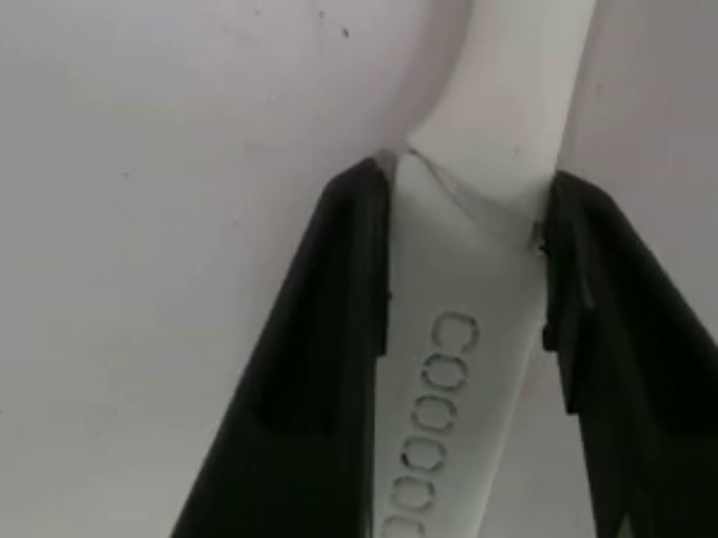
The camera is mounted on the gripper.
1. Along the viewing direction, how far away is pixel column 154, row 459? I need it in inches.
5.2
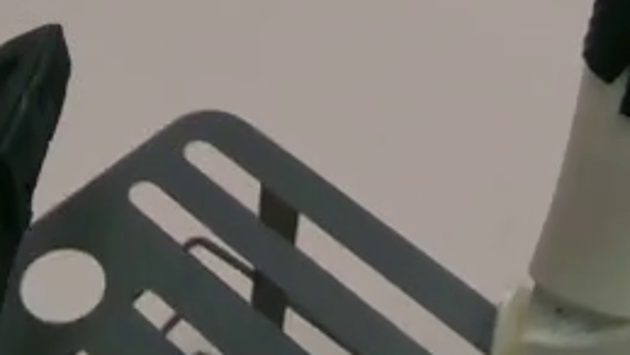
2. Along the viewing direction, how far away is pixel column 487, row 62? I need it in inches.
21.2
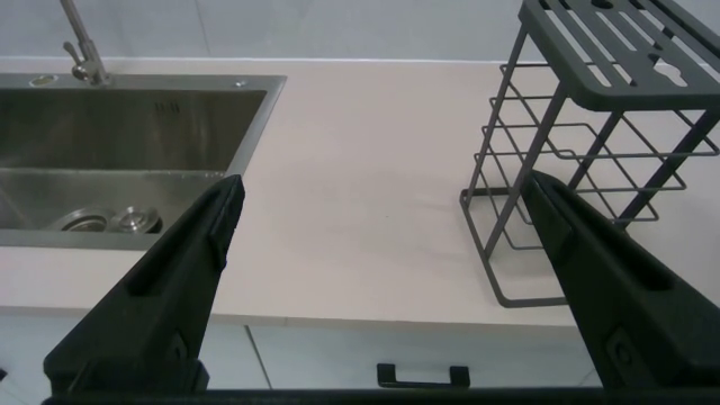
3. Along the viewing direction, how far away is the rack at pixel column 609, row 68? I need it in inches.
8.4
